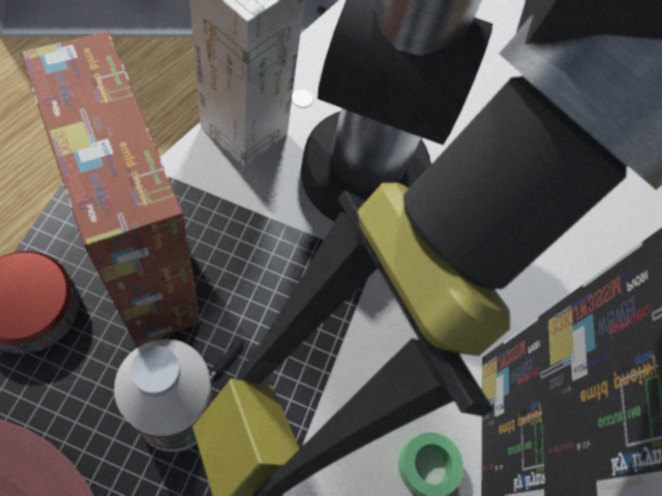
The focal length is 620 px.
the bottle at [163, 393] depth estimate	38.9 cm
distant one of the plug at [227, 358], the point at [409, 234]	the plug at [227, 358]
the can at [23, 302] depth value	50.5 cm
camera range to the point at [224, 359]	53.6 cm
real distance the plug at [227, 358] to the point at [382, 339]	14.4 cm
